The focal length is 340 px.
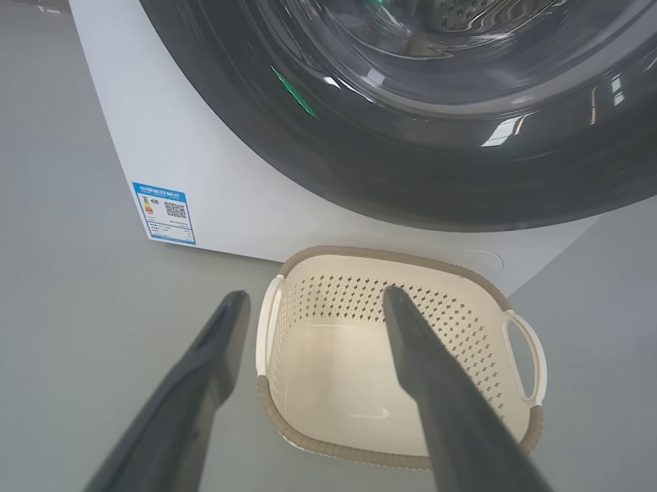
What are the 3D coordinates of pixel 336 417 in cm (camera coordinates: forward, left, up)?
(40.2, -1.0, -20.6)

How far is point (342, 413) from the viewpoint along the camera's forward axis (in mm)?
406

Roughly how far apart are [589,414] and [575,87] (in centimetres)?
44.7

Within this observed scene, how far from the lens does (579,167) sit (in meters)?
0.287

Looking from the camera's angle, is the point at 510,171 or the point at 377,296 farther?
the point at 377,296

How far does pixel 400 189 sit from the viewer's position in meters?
0.315

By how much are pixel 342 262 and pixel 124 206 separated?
14.73 inches

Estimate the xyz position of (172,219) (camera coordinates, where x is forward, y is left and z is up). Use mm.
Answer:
(438, 206, 35)

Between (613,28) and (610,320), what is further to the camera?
(610,320)

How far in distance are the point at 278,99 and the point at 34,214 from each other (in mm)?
459

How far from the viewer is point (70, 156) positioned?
563 mm

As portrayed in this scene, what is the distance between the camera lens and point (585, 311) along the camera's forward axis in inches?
22.85

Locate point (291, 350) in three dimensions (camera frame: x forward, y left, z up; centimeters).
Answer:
(42.9, 4.6, -13.4)

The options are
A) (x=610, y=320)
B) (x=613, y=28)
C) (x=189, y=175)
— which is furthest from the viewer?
(x=610, y=320)

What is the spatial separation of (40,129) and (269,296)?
1.982ft

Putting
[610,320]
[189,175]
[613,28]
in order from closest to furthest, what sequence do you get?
[613,28] < [189,175] < [610,320]

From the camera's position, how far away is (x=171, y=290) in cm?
46.0

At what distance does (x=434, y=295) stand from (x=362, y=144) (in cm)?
24.0

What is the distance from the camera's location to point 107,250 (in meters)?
0.475

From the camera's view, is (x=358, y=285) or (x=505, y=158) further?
(x=358, y=285)

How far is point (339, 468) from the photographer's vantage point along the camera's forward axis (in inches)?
14.55

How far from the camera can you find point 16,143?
21.94 inches

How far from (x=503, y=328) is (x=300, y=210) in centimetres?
27.7
